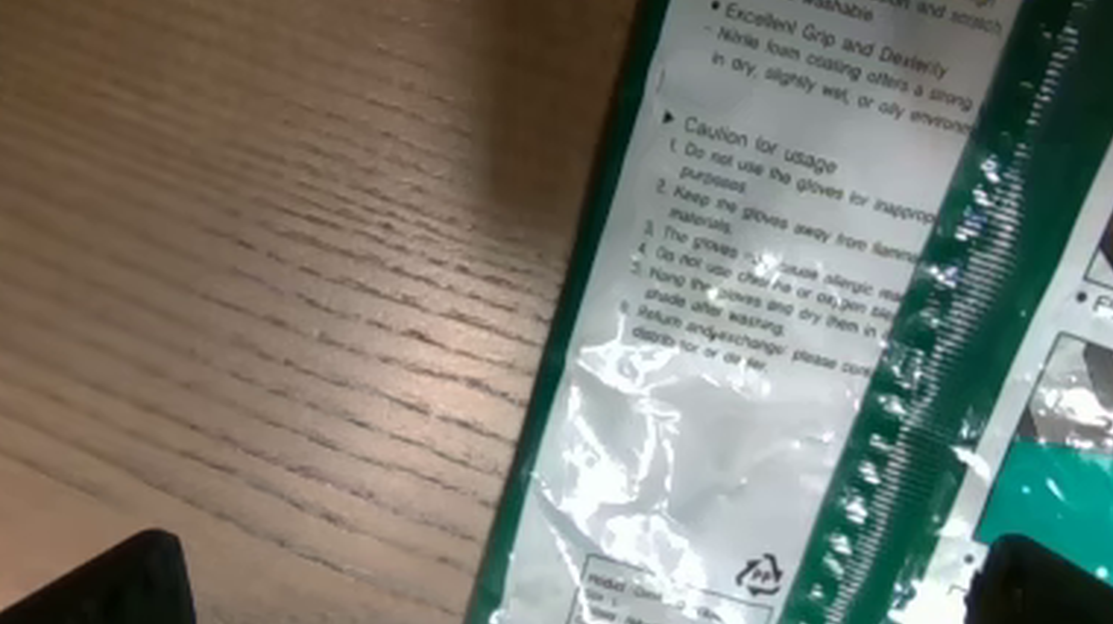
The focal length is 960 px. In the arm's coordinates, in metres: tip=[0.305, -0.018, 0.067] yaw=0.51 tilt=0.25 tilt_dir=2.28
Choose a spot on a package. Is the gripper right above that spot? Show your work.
Package: pixel (1050, 165)
Going straight down, the gripper lands at: (589, 367)
Error right in the picture ≈ 0.069 m
Error up in the picture ≈ 0.036 m
Picture right, in the arm's axes = (cos(yaw), sin(yaw)) = (cos(0.51), sin(0.51)) = (0.873, 0.488)
Picture up, in the arm's axes = (-sin(yaw), cos(yaw)) = (-0.488, 0.873)
Move = error right × picture right + error up × picture up = 0.069 × (0.873, 0.488) + 0.036 × (-0.488, 0.873) = (0.043, 0.065) m
Goal = tip + move = (0.305, -0.018) + (0.043, 0.065) = (0.348, 0.047) m
Length of the move = √(0.043² + 0.065²) = 0.078 m
Lined up (within 0.02 m)? 0.078 ≥ 0.02, so no
